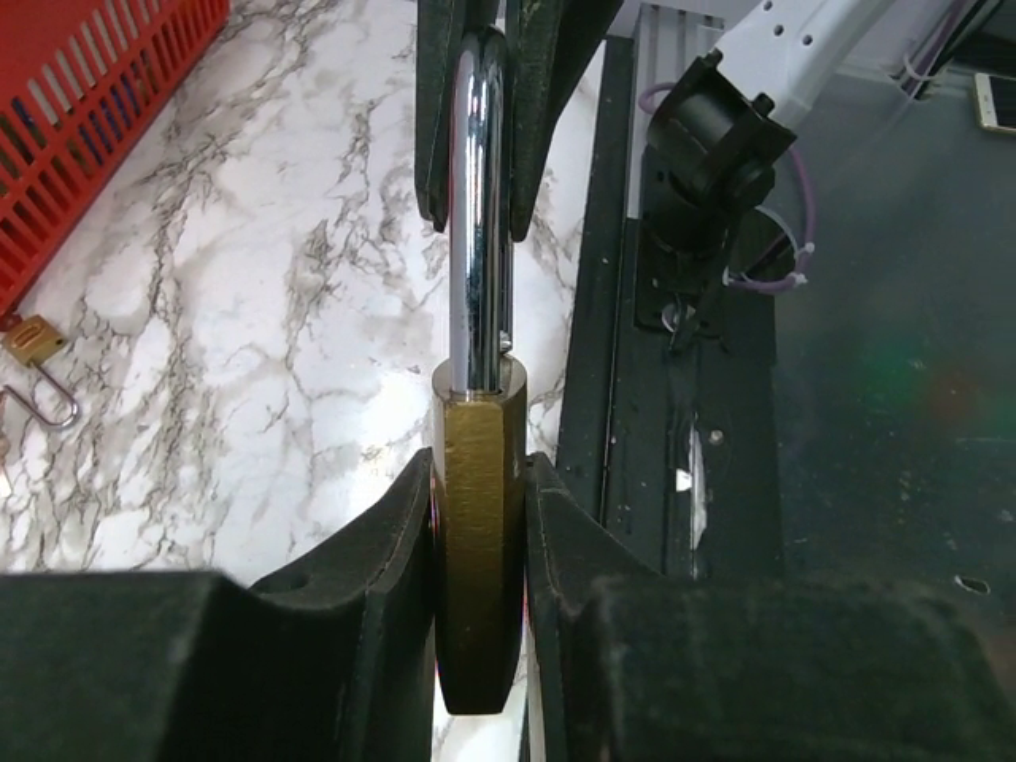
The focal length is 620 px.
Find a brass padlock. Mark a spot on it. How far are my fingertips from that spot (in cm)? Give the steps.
Where the fingertips would meet: pixel (485, 467), depth ≈ 14.9 cm
Brass padlock: pixel (34, 340), depth ≈ 41.2 cm
Forward = object depth − fingertip depth = 41.2 − 14.9 = 26.3 cm
Right of the fingertips ≈ -31.5 cm
Down from the fingertips ≈ -5.1 cm
Straight-line distance = √(forward² + right² + down²) = √(26.3² + (-31.5)² + (-5.1)²) = 41.4 cm
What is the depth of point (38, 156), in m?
0.405
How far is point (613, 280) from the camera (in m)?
0.503
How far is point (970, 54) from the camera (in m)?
0.665
